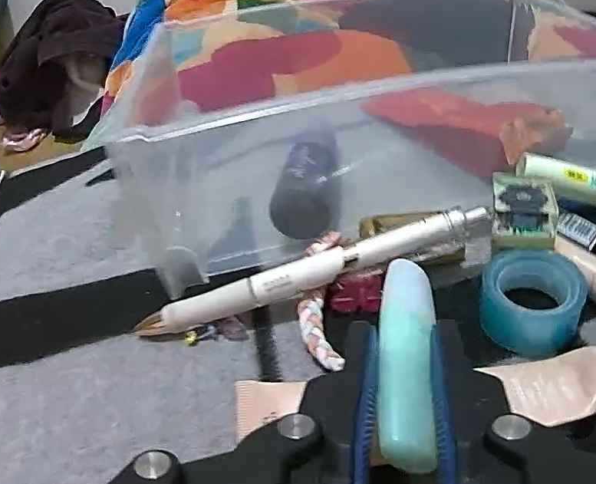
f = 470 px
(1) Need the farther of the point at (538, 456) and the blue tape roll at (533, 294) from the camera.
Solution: The blue tape roll at (533, 294).
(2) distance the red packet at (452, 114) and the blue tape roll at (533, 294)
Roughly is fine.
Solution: 0.08m.
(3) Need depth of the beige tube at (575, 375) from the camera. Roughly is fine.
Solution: 0.12m.
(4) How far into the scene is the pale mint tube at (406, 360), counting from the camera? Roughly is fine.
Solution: 0.11m.
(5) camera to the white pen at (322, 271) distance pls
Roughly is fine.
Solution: 0.17m.
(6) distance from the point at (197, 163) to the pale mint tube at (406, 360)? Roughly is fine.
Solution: 0.10m.
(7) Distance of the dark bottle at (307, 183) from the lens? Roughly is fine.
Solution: 0.18m.
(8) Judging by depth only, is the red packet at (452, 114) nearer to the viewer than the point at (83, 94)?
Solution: Yes.
